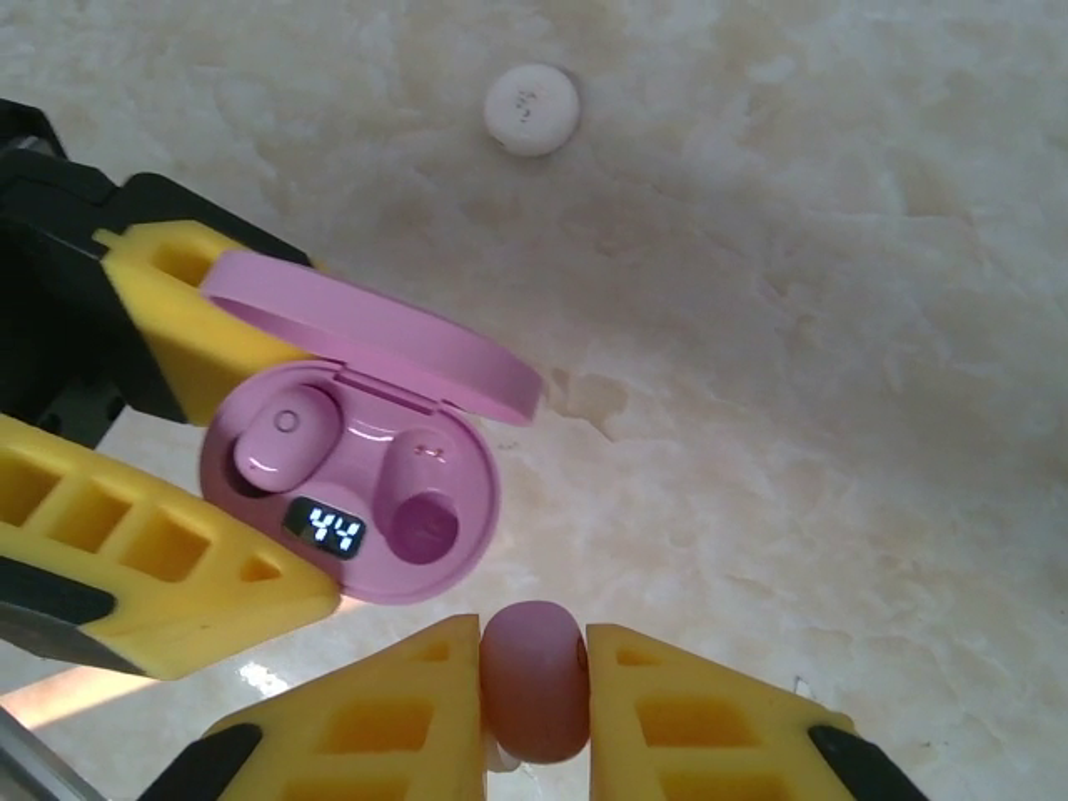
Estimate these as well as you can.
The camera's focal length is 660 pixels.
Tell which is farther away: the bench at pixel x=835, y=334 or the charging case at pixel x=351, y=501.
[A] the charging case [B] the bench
B
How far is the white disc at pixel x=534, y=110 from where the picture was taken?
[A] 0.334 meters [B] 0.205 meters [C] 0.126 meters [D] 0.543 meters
A
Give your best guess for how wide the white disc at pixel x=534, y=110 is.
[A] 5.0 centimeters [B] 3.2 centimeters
A
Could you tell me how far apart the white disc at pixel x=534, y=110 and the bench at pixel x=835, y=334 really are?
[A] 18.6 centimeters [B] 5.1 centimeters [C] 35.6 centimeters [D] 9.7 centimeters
A
